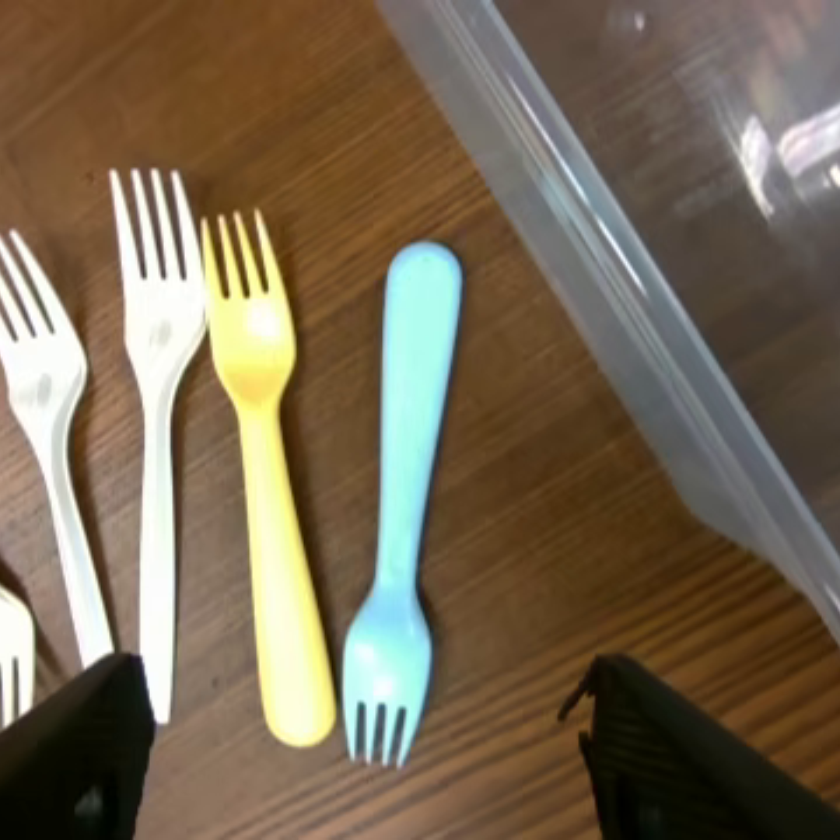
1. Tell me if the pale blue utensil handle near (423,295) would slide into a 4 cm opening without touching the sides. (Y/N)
Y
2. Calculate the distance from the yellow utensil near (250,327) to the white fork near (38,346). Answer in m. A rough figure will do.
approx. 0.07 m
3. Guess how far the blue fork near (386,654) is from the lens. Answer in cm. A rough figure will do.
approx. 22 cm
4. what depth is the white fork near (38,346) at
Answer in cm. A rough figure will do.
approx. 24 cm
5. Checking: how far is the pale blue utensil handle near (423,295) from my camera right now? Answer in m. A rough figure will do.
approx. 0.22 m
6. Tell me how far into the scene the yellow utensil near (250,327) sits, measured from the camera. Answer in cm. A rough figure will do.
approx. 23 cm
